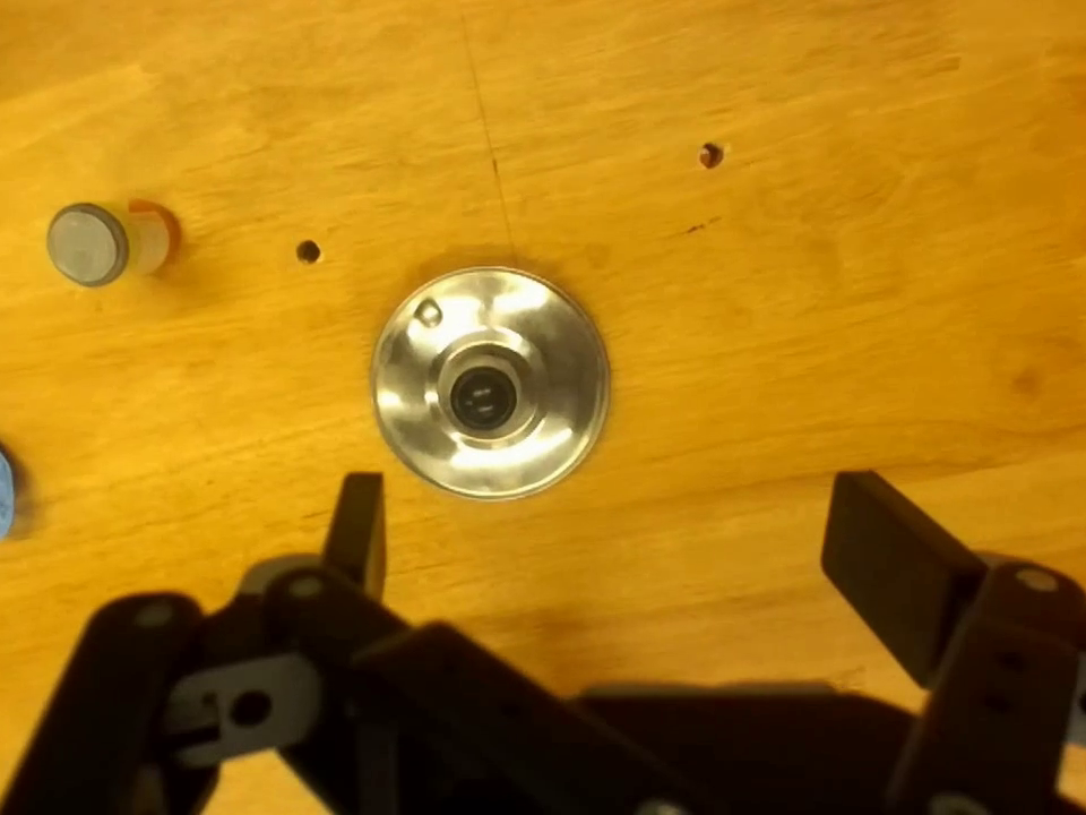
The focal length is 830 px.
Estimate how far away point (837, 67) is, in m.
0.299
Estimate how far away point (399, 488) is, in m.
0.353
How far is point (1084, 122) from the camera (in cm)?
29.6
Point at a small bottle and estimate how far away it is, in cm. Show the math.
Position in the image: (112, 241)
Endpoints: (111, 207), (114, 278)
Size in pixels = √((114 - 111)² + (278 - 207)²) = 71 px
Real size ≈ 2.4 cm
Depth = focal length · real size / size in pixels = 830 · 2.4 / 71 = 28.1 cm
